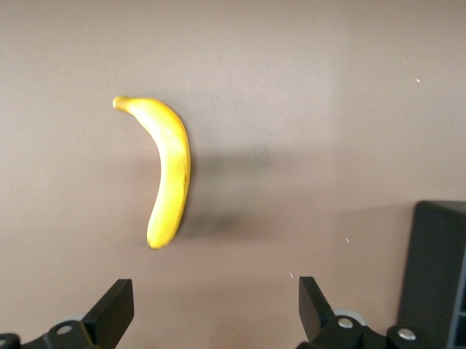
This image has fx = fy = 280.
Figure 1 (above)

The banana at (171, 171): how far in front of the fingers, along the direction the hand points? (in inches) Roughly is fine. 6 inches.
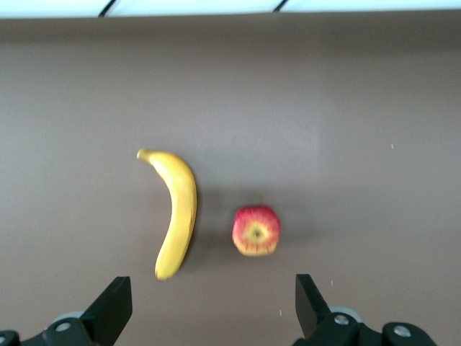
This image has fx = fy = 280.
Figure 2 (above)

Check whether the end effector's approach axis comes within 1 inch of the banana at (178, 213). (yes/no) No.
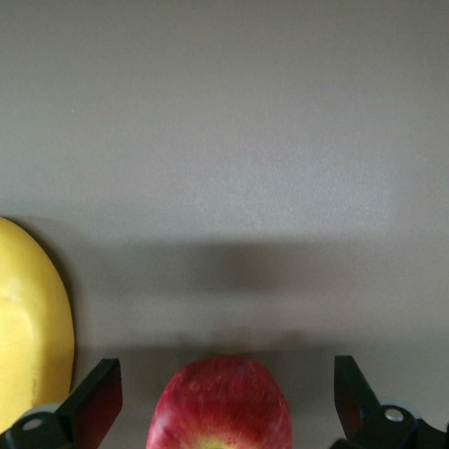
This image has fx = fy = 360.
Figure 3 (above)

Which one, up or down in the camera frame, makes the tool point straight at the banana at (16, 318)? Up.
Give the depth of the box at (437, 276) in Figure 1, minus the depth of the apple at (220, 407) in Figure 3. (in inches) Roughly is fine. 7 inches.
